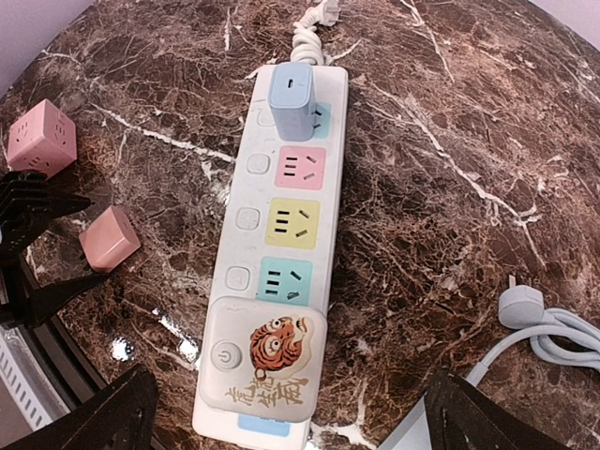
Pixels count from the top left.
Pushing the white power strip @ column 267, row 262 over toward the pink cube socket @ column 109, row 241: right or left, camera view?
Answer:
left
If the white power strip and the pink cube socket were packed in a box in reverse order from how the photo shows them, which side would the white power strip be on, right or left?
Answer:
left
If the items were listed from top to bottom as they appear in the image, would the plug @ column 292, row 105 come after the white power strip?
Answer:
no
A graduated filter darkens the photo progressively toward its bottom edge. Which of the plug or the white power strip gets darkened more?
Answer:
the white power strip
